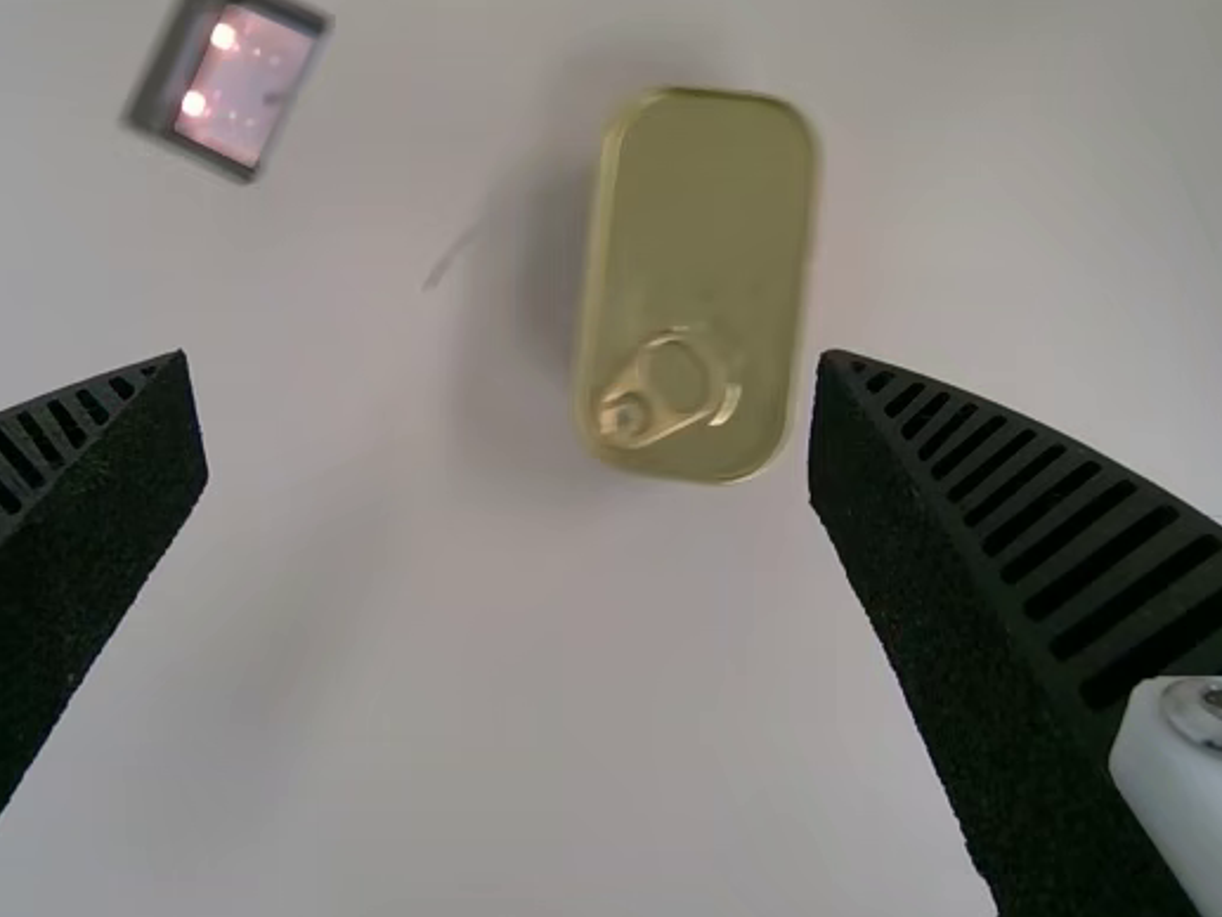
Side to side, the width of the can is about 5.5cm.
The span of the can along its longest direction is 9.6cm.
